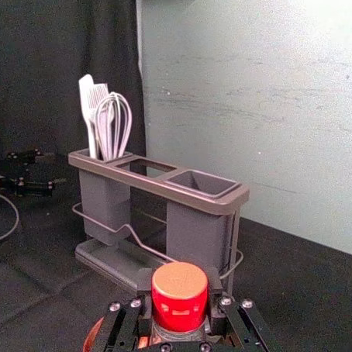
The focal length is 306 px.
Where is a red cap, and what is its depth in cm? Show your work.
Position in the image: (180, 296)
Opposite edges: (180, 262), (180, 332)
Size in pixels = 332 - 262 = 70 px
Physical size ~ 3.1 cm
Depth = focal length * physical size / size in pixels = 306 * 3.1 / 70 = 13.6 cm
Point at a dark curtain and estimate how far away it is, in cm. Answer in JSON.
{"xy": [40, 81], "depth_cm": 90.4}
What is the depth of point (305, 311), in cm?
36.1
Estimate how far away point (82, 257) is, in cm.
44.1
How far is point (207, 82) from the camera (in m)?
0.885
